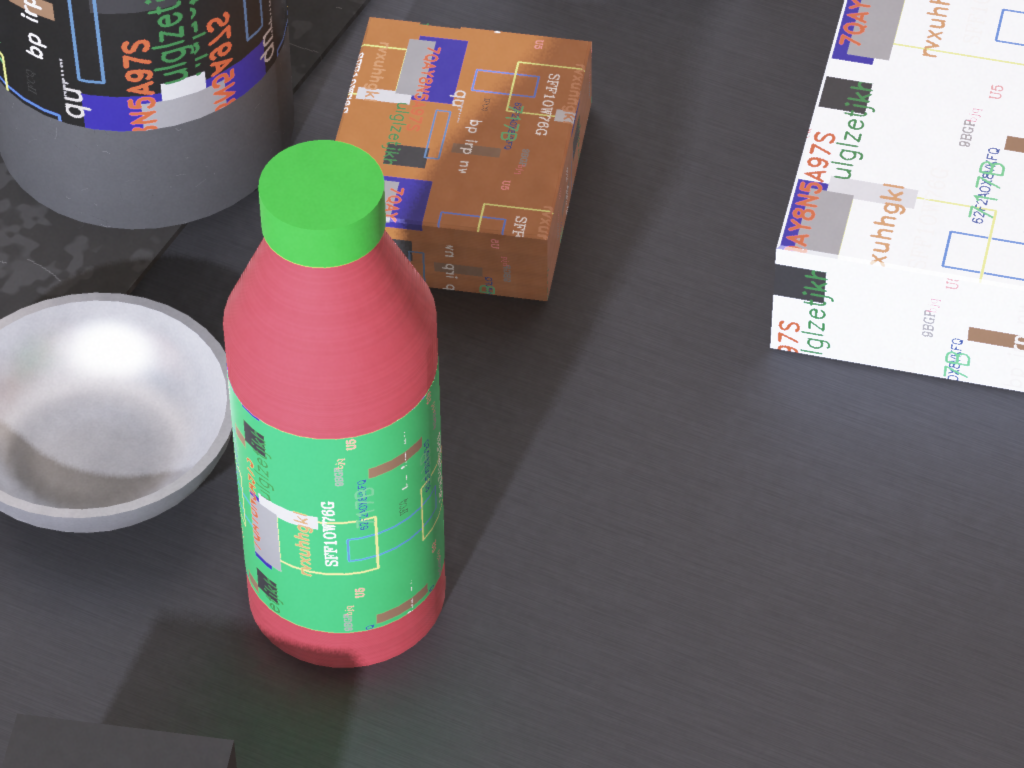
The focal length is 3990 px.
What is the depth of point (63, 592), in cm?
106.9
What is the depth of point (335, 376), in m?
0.968
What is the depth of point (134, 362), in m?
1.108
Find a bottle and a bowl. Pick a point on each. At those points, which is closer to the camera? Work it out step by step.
Bottle: pixel (336, 417), depth ≈ 97.6 cm
Bowl: pixel (107, 411), depth ≈ 110.2 cm
Comparison: 97.6 < 110.2
Answer: bottle
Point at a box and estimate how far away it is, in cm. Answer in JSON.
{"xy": [472, 148], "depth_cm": 114.0}
